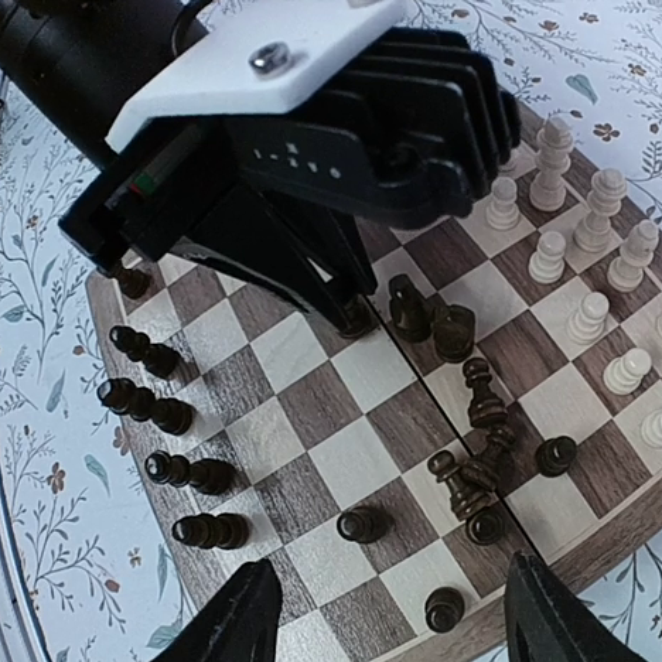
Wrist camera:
forward gap from fingertips along the approach axis to the board near (328, 423): 10.8 cm
the board near (328, 423) lateral displacement from the gripper axis: left 2.4 cm
fingertips to the dark pawn near (444, 607): 7.2 cm
